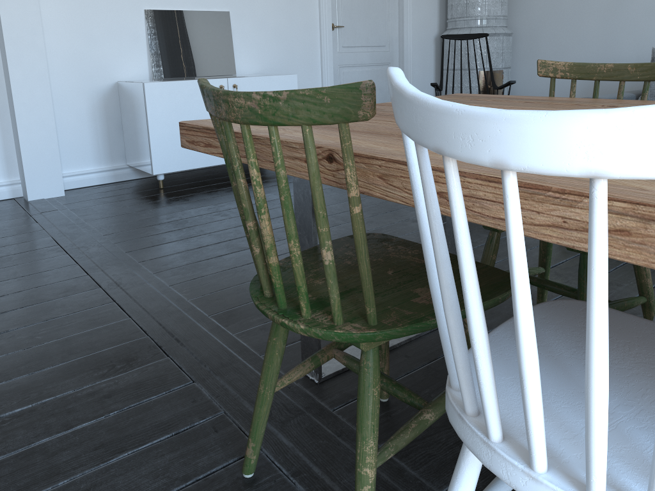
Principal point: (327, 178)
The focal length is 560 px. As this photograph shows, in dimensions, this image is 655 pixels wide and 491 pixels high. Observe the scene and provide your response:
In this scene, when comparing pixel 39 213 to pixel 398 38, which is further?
pixel 398 38

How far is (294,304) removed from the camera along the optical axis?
966mm

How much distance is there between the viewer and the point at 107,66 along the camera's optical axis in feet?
13.2

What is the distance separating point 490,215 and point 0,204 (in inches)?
147

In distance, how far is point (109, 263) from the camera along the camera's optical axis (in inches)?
96.8

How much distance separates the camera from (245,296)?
2085 mm

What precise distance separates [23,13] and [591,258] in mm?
3859

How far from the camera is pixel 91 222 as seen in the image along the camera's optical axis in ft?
10.3

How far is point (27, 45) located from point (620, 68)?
3.38 meters

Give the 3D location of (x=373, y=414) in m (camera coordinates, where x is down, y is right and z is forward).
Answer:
(0.38, 0.07, 0.91)

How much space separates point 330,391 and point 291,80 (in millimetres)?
3159

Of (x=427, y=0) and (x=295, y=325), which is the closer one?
(x=295, y=325)

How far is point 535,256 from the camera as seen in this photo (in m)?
2.39

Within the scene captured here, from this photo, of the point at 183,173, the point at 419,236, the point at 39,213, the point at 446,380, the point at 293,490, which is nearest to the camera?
the point at 293,490

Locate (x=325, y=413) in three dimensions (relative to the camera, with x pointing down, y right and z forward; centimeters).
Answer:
(58, 0, 138)

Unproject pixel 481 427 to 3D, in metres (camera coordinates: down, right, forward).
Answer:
(0.28, 0.17, 0.64)

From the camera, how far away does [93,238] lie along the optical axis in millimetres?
2821

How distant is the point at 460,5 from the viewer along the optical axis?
5634 mm

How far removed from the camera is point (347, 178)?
77 cm

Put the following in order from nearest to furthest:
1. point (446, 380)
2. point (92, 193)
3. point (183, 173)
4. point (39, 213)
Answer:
point (446, 380) → point (39, 213) → point (92, 193) → point (183, 173)

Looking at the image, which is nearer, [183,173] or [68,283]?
[68,283]

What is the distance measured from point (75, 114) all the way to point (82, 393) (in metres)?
2.87

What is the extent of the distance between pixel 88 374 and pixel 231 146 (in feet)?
3.43
